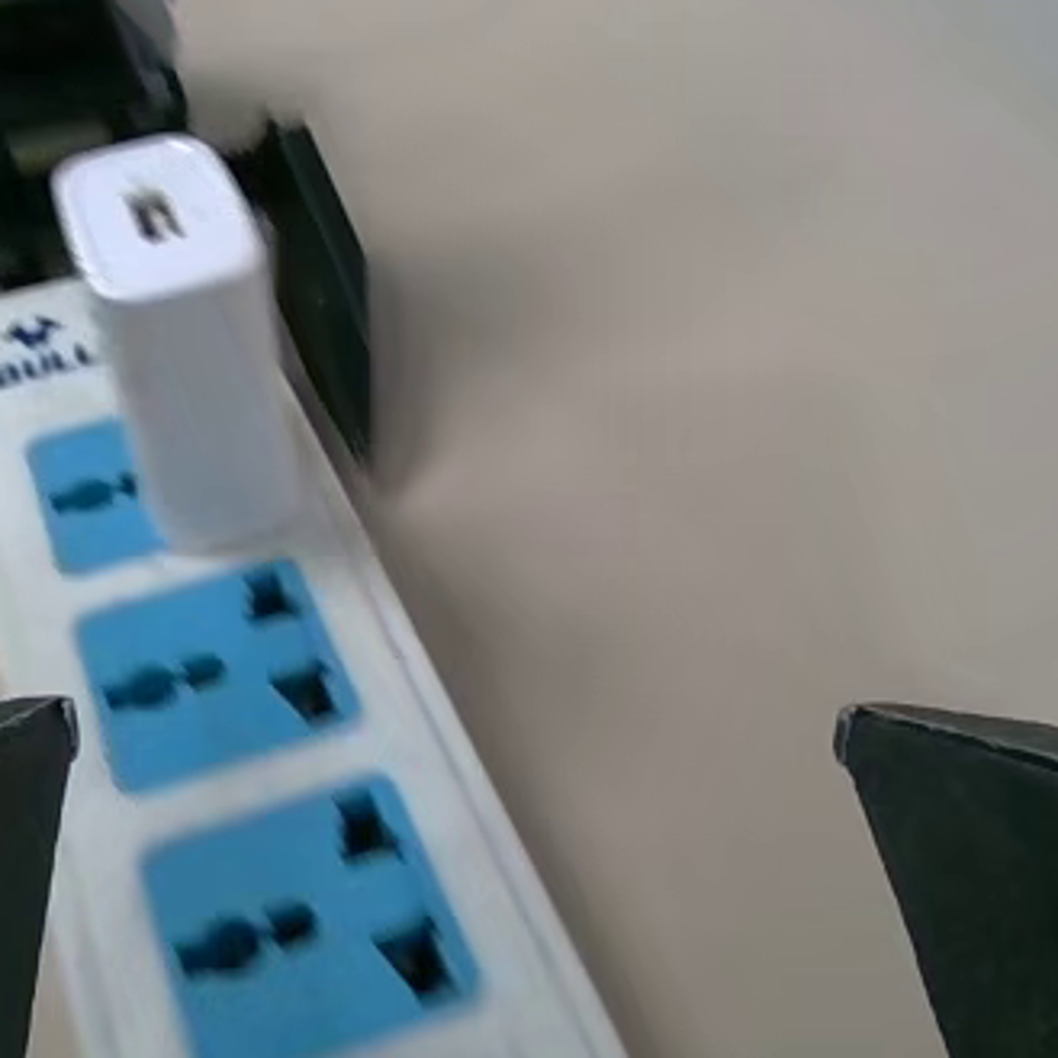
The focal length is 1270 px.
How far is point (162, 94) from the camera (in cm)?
24.6
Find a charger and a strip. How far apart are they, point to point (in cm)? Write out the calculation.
Charger: at (172, 336), depth ≈ 16.8 cm
Strip: at (278, 947), depth ≈ 15.7 cm
Difference in the image plane ≈ 8.0 cm
Depth difference = 16.8 − 15.7 = 1.1 cm
Distance = √(difference in the image plane² + depth difference²) = √(8.0² + 1.1²) = 8.1 cm
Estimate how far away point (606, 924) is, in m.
0.191
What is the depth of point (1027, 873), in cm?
7.9
